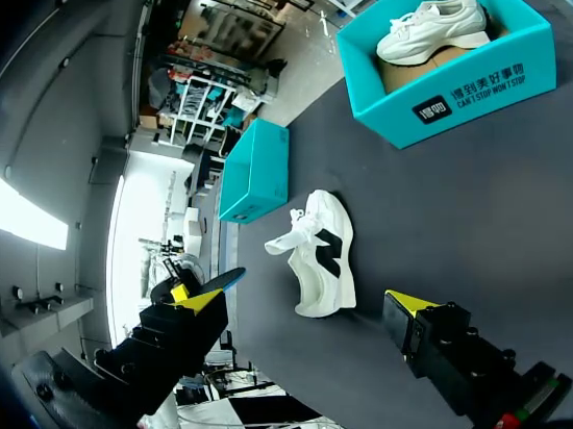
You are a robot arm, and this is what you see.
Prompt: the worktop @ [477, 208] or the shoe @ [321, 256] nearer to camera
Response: The worktop.

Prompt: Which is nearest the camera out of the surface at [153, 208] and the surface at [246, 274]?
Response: The surface at [246, 274].

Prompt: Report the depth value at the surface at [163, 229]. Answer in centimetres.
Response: About 395.1 cm.

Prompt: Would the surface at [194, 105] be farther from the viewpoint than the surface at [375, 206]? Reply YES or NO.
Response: YES.

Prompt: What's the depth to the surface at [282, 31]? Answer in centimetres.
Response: About 364.9 cm.

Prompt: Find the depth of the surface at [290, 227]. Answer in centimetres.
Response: About 68.4 cm.

